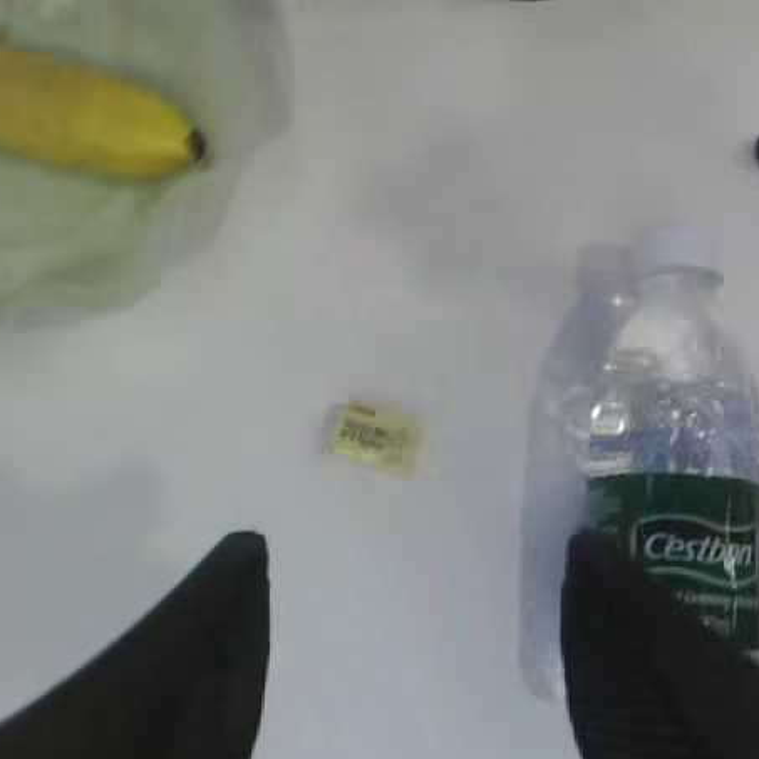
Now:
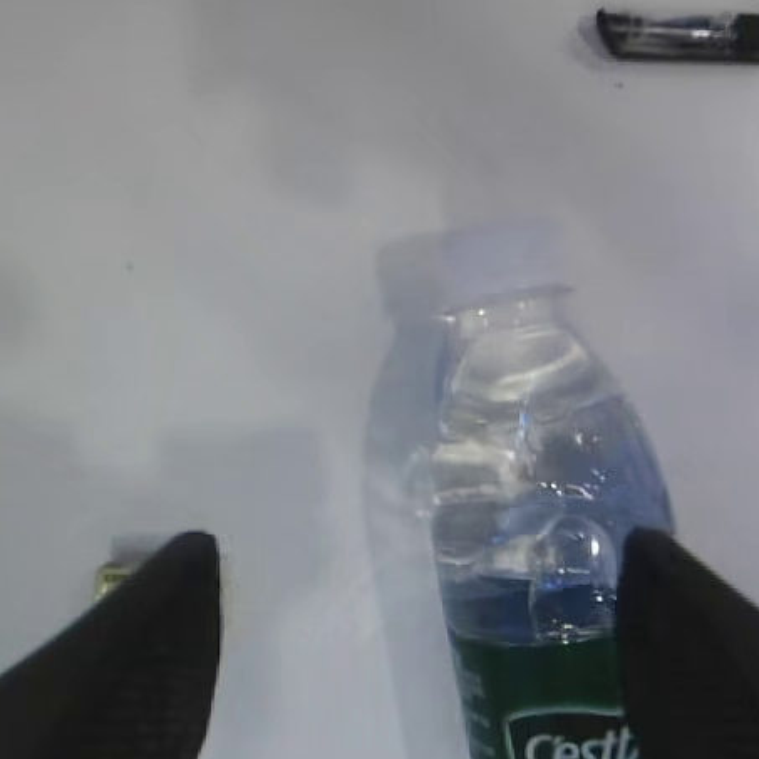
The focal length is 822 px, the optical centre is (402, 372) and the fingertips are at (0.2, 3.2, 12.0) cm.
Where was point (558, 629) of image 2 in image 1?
[688, 467]
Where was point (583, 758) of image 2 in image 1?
[686, 551]
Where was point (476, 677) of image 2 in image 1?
[616, 499]
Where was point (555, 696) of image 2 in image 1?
[676, 508]
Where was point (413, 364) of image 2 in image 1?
[586, 327]
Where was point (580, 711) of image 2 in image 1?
[692, 519]
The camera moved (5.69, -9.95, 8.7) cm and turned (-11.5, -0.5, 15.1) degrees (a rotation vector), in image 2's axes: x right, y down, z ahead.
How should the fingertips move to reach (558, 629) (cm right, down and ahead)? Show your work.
Match in image 1: (688, 467)
Lens distortion: small
Corrected for the turn = (688, 467) rotated by (11.5, 0.5, -15.1) degrees = (691, 224)
Shift in y = 224 - 629 = -405 px
Pixels from centre = 224 - 372 = -148 px
Depth = (focal length * move down - pixels from centre * move ahead) / shift = (822 * (-9.95) - (-148) * 8.7) / (-405) = (-8178.9 - (-1287.6)) / (-405) = -6891.3 / (-405) = 17.0 cm
Right of the camera = (x - centre x) * depth / focal length = (558 - 402) * 17.0 / 822 = 3.2 cm
Down from the camera = (y - centre y) * depth / focal length = (629 - 372) * 17.0 / 822 = 5.3 cm
From the fingertips = (right, down, depth) - fingertips = (3.2, 5.3, 17.0) - (0.2, 3.2, 12.0) = (3.0, 2.1, 5.0) cm
Is that point where the fingertips would close? no
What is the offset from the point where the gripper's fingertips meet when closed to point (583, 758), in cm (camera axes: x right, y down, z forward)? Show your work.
Match in image 1: (686, 551)
Lens distortion: small
Corrected for the turn = (686, 551) rotated by (11.5, 0.5, -15.1) degrees = (705, 306)
Shift in y = 306 - 758 = -452 px
Pixels from centre = 306 - 372 = -66 px
Depth = (focal length * move down - pixels from centre * move ahead) / shift = (822 * (-9.95) - (-66) * 8.7) / (-452) = (-8178.9 - (-574.2)) / (-452) = -7604.7 / (-452) = 16.8 cm
Right of the camera = (x - centre x) * depth / focal length = (583 - 402) * 16.8 / 822 = 3.7 cm
Down from the camera = (y - centre y) * depth / focal length = (758 - 372) * 16.8 / 822 = 7.9 cm
From the fingertips = (right, down, depth) - fingertips = (3.7, 7.9, 16.8) - (0.2, 3.2, 12.0) = (3.5, 4.7, 4.8) cm
Is that point where the fingertips would close? no
